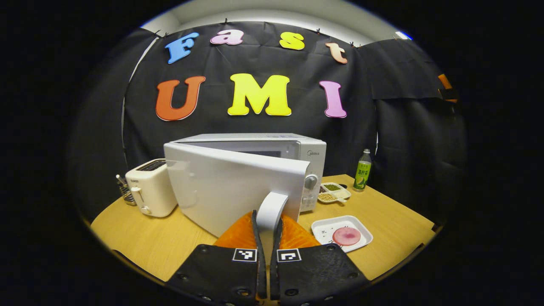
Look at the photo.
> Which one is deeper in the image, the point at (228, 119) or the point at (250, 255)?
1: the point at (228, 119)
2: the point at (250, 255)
1
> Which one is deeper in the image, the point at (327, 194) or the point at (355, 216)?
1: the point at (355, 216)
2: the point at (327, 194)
2
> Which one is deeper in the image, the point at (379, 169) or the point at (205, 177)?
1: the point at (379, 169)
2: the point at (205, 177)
1
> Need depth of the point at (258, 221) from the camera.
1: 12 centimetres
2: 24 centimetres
1
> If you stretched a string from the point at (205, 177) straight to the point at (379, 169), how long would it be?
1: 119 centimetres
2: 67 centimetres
1
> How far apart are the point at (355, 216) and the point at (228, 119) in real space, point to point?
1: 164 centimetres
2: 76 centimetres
2
